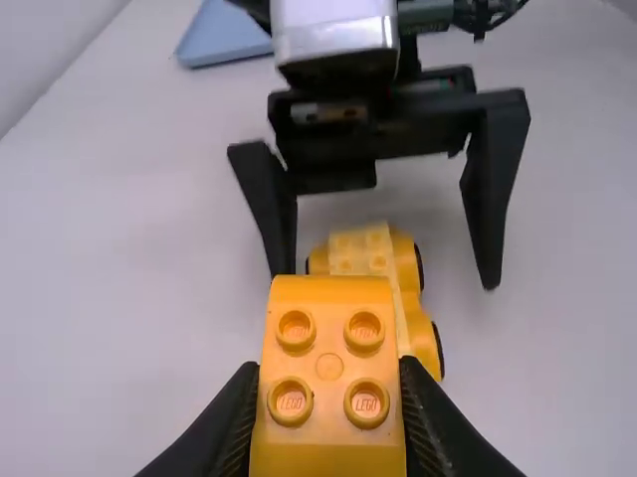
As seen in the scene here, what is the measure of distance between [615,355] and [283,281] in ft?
0.56

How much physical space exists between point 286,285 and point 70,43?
66.9cm

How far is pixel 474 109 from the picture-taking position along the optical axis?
17.3 centimetres

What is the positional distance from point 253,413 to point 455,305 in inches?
6.11

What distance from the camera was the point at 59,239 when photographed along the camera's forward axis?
0.30 meters

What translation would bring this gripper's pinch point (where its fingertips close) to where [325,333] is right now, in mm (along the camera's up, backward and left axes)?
(12, -2, 1)

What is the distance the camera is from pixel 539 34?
0.39 m

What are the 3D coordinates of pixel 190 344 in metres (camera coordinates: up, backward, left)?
(-0.058, -0.220, 0.077)

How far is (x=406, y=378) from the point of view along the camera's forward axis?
81 mm

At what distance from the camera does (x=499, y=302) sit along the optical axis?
20.7cm

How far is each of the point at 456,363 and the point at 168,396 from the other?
0.486 ft

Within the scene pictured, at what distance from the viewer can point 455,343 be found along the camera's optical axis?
19.6 cm

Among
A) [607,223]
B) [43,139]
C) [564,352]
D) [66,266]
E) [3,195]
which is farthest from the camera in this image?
[43,139]

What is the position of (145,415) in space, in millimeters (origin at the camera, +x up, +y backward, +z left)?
(-89, -197, 93)

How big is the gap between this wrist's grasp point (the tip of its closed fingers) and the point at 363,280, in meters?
0.03

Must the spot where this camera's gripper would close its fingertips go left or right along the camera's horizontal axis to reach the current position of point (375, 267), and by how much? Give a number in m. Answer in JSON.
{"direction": "right", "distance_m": 0.023}

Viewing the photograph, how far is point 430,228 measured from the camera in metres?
0.25

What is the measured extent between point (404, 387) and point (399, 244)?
4.76 inches

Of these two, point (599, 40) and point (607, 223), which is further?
point (599, 40)

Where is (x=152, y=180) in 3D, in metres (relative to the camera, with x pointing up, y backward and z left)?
(0.053, -0.329, 0.148)

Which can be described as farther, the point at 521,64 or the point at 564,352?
the point at 521,64

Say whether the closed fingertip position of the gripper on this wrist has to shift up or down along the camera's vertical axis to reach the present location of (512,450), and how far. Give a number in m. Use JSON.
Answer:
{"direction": "down", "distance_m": 0.054}

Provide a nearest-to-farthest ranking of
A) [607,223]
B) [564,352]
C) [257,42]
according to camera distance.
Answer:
[564,352] → [607,223] → [257,42]

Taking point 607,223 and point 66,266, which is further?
point 66,266

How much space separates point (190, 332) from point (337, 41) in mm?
175

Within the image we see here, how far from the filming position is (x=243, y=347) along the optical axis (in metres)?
0.21

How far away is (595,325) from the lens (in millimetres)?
191
